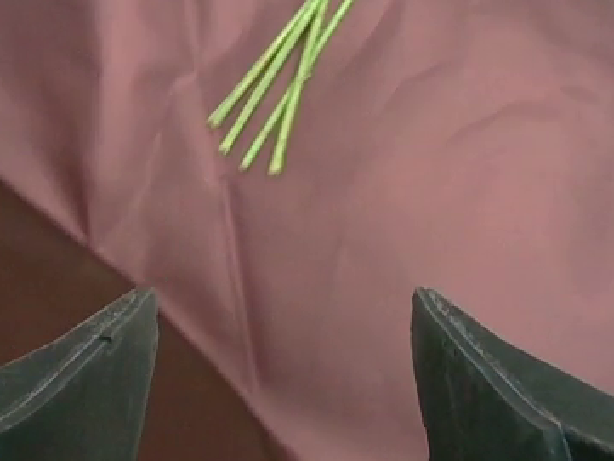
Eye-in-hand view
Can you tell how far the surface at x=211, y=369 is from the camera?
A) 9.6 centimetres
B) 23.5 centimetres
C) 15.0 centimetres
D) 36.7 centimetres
D
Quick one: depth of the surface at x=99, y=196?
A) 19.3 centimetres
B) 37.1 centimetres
B
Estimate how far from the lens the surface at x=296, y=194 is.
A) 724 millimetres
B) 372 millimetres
B
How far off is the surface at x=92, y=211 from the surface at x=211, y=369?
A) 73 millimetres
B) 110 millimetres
B
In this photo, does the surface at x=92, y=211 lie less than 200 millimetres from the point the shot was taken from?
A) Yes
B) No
B
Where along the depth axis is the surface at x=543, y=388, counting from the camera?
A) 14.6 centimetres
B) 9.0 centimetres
B
